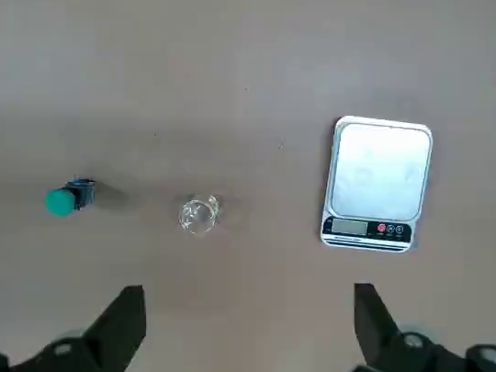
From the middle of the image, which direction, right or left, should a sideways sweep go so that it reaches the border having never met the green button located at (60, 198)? right
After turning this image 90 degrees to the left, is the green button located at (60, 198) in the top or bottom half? bottom
